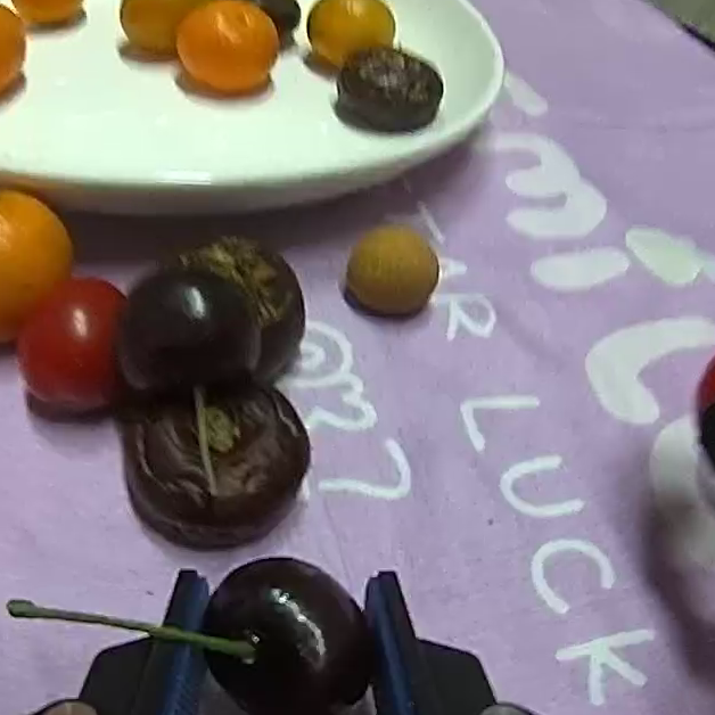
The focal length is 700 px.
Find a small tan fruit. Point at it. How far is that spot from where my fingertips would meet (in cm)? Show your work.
Where the fingertips would meet: at (281, 595), depth: about 13.1 cm
Small tan fruit: at (394, 272), depth: about 18.7 cm
Ahead = object depth - fingertip depth = 18.7 - 13.1 = 5.6 cm
Right of the fingertips: about 3.1 cm
Down from the fingertips: about -7.3 cm
Distance = sqrt(ahead^2 + right^2 + down^2) = sqrt(5.6^2 + 3.1^2 + (-7.3)^2) = 9.7 cm
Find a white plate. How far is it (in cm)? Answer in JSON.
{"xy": [97, 128], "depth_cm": 22.6}
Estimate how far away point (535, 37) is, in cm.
32.5
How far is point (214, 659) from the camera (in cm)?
10.5
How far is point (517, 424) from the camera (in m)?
0.184
